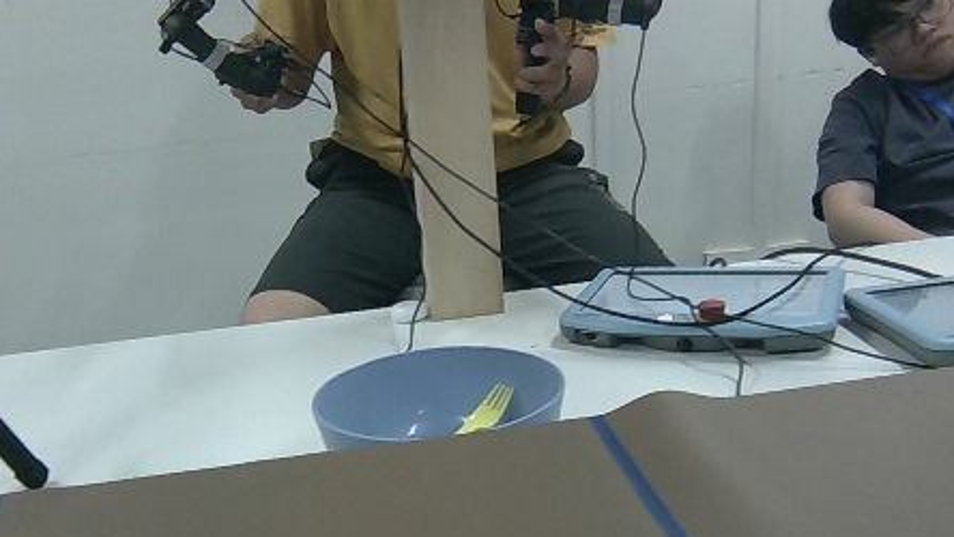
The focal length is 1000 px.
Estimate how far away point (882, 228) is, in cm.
172.1
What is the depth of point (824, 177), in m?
1.87
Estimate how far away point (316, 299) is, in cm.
142.2
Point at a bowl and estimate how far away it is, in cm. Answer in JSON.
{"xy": [405, 398], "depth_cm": 83.7}
